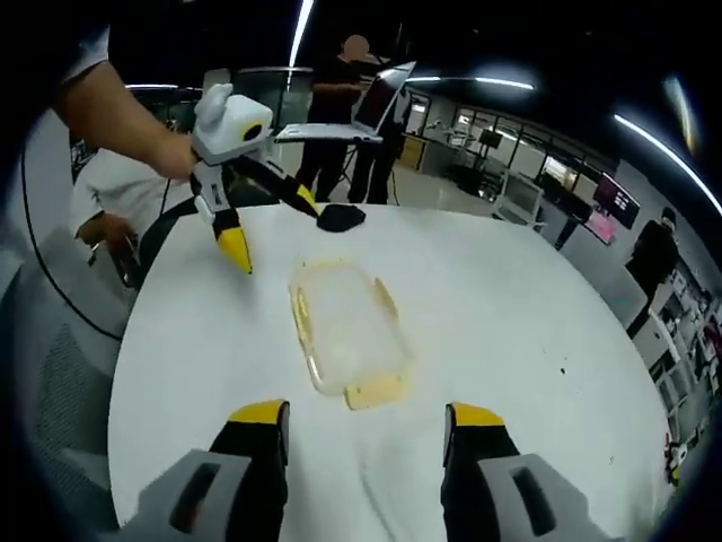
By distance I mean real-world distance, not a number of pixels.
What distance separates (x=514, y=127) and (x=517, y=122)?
5.06 inches

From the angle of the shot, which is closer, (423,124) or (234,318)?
(234,318)

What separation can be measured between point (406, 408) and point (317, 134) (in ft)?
1.952

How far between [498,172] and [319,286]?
4.710 m

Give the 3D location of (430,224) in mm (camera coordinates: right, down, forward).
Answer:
(159, -151, 528)

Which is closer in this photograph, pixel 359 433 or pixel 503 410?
pixel 359 433

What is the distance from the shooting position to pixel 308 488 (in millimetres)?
133

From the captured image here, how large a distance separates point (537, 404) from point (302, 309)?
308 millimetres

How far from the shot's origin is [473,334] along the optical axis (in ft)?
0.944

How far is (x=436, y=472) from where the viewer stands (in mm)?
155

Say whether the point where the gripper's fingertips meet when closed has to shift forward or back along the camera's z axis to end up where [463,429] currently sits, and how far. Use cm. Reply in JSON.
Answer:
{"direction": "back", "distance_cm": 5.0}

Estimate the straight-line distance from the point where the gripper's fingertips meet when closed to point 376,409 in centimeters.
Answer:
8.9

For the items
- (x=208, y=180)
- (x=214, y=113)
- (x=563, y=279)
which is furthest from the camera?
(x=563, y=279)

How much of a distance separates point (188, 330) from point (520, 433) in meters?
0.389

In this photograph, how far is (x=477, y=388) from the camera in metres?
0.227

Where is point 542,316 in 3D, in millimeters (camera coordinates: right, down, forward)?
(334, 53, 350)

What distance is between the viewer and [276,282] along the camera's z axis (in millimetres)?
293

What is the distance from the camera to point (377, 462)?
0.522 ft

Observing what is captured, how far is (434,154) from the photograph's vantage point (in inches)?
151.93

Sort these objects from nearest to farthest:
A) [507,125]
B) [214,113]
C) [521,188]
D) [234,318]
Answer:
[214,113] → [234,318] → [521,188] → [507,125]

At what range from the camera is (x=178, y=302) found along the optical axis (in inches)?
9.17

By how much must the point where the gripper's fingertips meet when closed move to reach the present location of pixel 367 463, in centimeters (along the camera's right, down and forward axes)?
(-0.8, 8.9, 3.0)

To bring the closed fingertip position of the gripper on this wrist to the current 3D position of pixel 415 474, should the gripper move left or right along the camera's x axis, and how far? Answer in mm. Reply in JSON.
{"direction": "right", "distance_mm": 34}

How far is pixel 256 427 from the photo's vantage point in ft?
0.250

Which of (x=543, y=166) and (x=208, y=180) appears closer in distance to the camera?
(x=208, y=180)

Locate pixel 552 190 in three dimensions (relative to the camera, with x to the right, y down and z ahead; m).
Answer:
(2.913, -1.512, 2.556)

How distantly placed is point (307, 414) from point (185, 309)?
192 millimetres
